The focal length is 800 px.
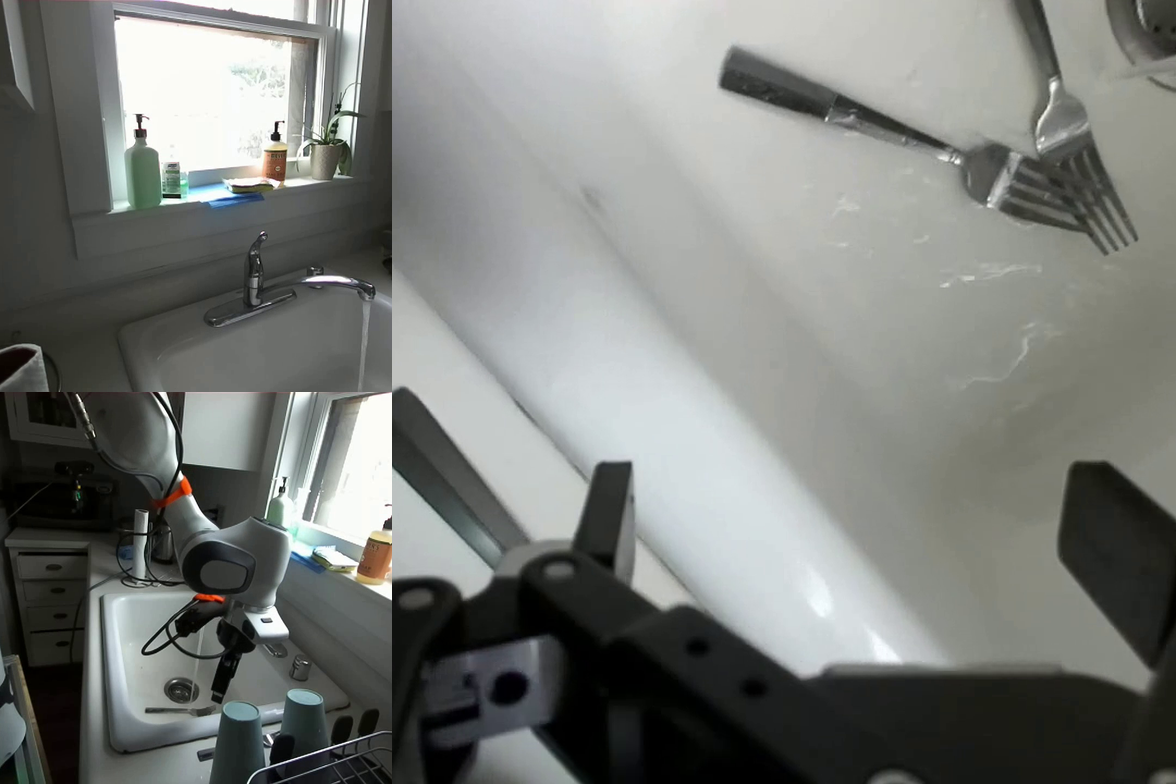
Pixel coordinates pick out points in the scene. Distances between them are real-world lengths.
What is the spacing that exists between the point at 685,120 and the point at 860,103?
81 mm

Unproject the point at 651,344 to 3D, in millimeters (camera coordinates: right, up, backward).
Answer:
(-34, 12, -202)

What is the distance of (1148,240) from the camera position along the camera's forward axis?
405 millimetres

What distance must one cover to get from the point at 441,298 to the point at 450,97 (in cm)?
4.9

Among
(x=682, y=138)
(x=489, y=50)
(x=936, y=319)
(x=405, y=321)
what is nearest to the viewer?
(x=405, y=321)

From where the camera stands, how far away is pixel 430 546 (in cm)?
22.3

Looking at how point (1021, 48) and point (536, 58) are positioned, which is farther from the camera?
point (1021, 48)

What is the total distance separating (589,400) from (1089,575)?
12.1 centimetres

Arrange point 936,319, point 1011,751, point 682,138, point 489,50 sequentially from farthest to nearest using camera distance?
point 936,319 > point 682,138 > point 489,50 > point 1011,751

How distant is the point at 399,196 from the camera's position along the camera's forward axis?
18.5 centimetres

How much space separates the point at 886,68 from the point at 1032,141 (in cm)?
7.8

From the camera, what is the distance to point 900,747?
7.8cm

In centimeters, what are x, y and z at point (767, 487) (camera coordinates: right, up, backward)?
(-0.5, -2.6, -21.5)

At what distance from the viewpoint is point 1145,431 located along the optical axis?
1.345 feet

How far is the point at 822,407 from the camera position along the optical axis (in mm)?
369

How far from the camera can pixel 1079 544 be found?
0.159 m

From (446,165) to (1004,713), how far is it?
0.167 meters

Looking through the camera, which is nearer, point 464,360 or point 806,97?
point 464,360

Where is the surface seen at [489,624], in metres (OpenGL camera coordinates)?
(-0.041, -0.032, -0.108)

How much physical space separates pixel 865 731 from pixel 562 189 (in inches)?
6.47

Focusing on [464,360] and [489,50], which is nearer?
[464,360]

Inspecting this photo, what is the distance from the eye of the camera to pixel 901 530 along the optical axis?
37.9cm

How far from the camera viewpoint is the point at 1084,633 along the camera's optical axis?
1.185 feet
